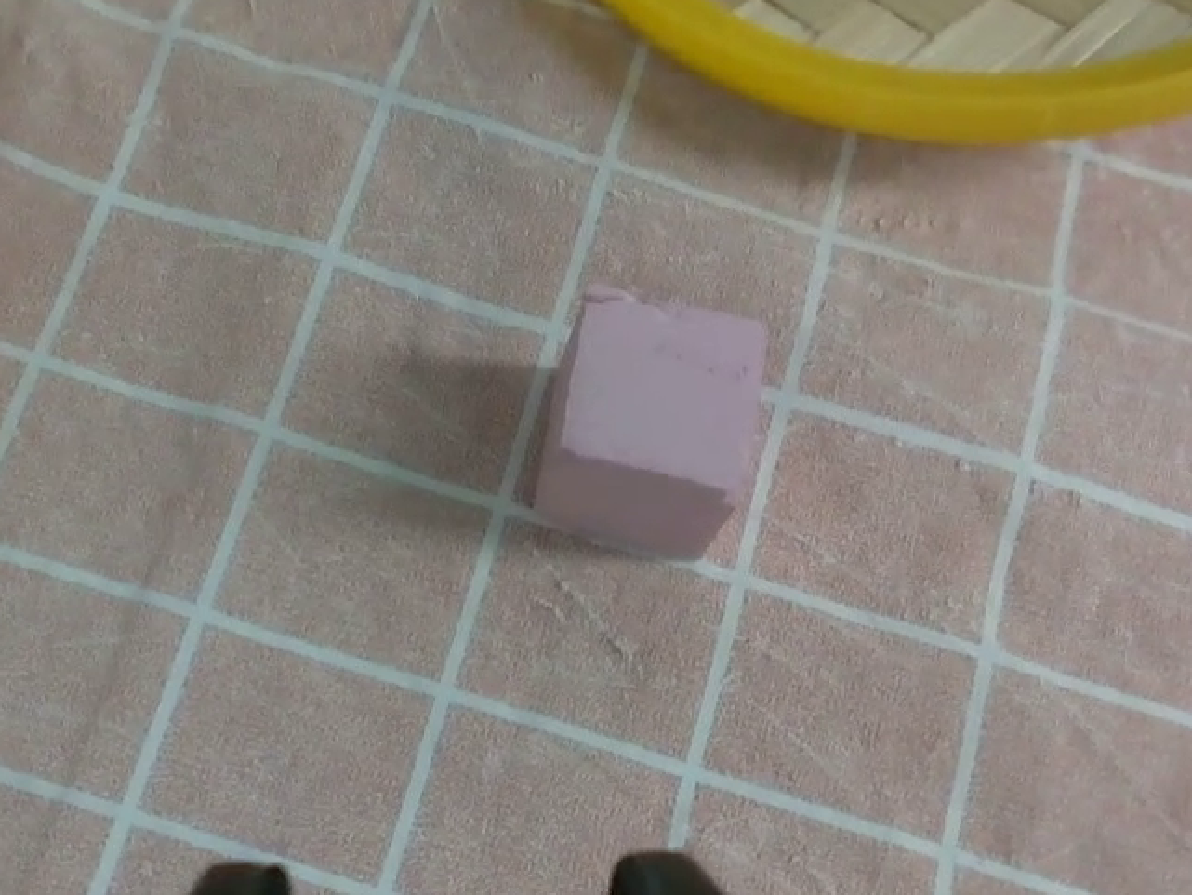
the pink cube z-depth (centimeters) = 30.0
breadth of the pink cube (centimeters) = 3.7
